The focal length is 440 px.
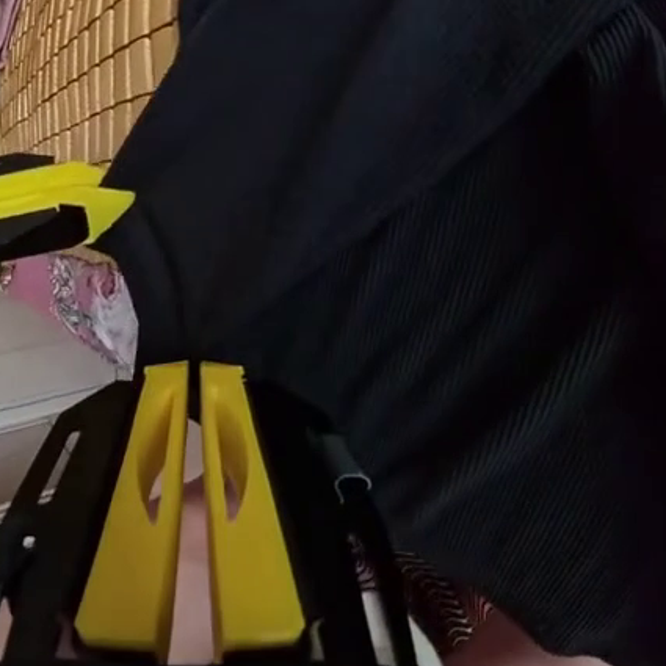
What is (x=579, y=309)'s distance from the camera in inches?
3.94

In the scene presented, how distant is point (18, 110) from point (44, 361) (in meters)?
0.895

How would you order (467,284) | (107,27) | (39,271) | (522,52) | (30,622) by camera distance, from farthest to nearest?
(39,271), (107,27), (467,284), (522,52), (30,622)

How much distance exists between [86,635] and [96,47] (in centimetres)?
31.1

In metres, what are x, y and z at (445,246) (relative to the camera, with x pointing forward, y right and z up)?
(0.117, 0.030, 0.022)

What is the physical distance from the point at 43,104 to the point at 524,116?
0.368m

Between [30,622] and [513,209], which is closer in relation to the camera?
[30,622]

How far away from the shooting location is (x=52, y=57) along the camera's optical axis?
266mm

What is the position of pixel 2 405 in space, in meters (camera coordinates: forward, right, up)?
(0.914, -0.859, -0.186)

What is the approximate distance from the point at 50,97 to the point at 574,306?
38.1 centimetres

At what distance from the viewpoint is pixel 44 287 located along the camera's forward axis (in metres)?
0.355

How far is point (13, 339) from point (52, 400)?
0.747 feet

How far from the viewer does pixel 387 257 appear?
126 millimetres

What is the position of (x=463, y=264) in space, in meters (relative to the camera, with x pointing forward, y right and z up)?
(0.116, 0.035, 0.018)

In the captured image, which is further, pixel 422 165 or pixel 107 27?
pixel 107 27

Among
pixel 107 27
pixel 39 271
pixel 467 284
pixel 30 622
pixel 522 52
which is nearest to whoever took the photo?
pixel 30 622

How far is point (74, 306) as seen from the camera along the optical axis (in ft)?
1.010

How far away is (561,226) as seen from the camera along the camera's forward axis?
10.0cm

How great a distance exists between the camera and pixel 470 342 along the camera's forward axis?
11.8 centimetres

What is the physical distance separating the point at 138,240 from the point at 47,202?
0.126 feet

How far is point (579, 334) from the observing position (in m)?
0.100

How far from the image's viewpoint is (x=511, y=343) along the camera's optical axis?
11.2 cm
